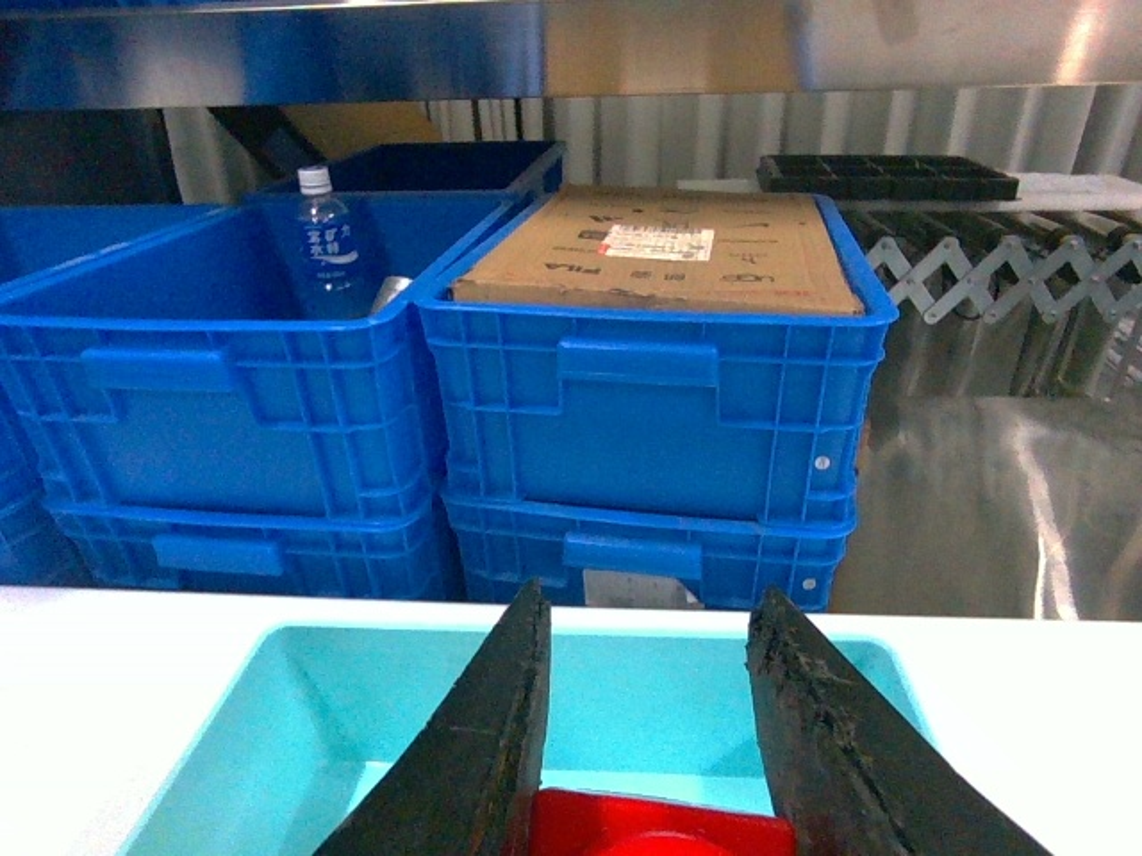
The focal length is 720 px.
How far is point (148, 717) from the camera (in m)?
0.453
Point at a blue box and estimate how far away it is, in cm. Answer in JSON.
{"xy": [696, 414], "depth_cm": 49.0}
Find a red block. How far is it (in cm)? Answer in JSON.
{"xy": [573, 824], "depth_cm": 7.8}
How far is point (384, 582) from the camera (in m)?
0.560
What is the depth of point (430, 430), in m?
0.551
